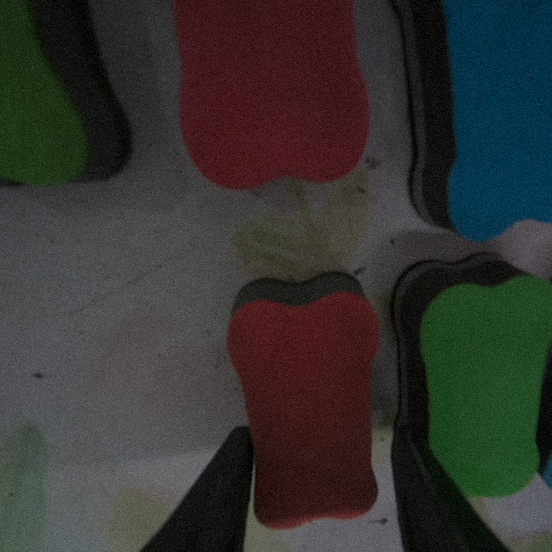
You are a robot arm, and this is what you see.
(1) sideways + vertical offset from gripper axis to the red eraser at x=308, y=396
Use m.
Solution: The offset is 0.004 m left and 0.022 m up.
